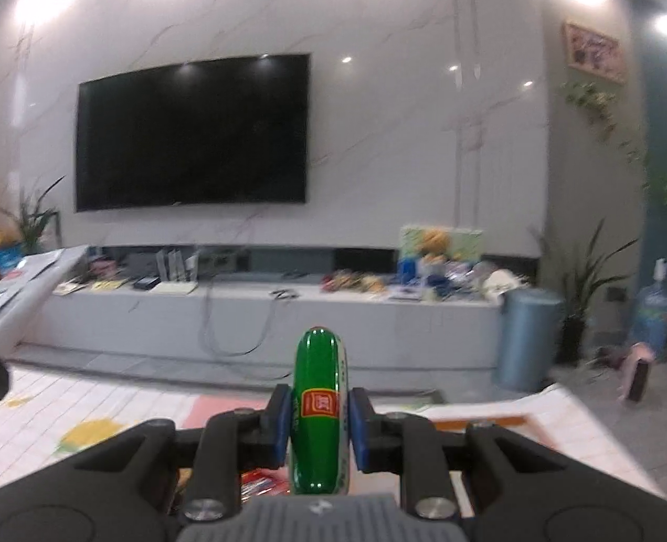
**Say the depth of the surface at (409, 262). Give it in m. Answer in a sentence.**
The camera depth at the surface at (409, 262) is 1.80 m.

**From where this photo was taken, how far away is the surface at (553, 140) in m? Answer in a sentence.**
The camera is separated from the surface at (553, 140) by 1.71 m.

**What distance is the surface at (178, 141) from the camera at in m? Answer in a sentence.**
By my estimate, the surface at (178, 141) is 1.63 m from the camera.

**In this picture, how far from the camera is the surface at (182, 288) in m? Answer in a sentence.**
The camera sees the surface at (182, 288) at a depth of 1.69 m.

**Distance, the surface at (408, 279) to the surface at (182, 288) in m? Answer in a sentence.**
In the real scene, the surface at (408, 279) and the surface at (182, 288) are separated by 1.03 m, point to point.

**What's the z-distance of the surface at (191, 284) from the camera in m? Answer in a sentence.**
From where the picture was taken, the surface at (191, 284) is about 1.74 m away.

